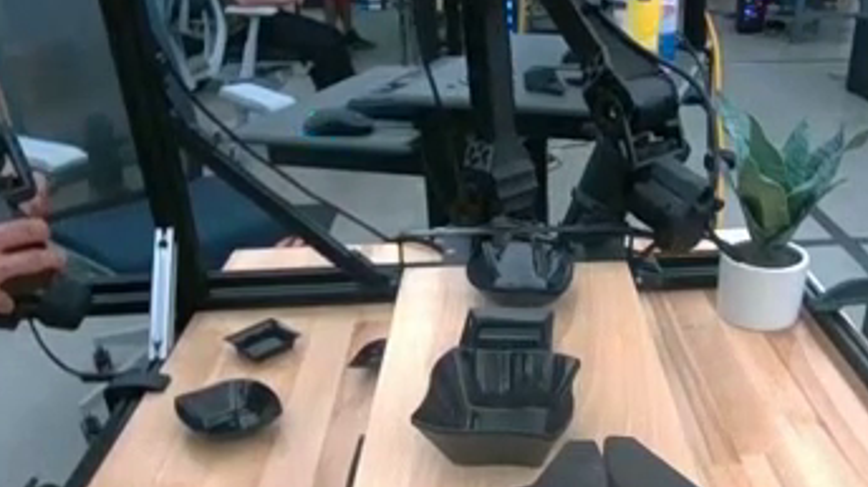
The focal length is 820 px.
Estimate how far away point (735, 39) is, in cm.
611.0
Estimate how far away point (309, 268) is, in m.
1.015
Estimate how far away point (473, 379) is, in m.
0.489
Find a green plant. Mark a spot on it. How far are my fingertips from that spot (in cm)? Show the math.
Where the fingertips would meet: pixel (606, 474), depth ≈ 10.9 cm
Green plant: pixel (788, 177), depth ≈ 82.9 cm
Forward = object depth - fingertip depth = 82.9 - 10.9 = 72.0 cm
Right of the fingertips ≈ 25.5 cm
Down from the fingertips ≈ -17.8 cm
Straight-line distance = √(forward² + right² + down²) = √(72.0² + 25.5² + (-17.8)²) = 78.4 cm
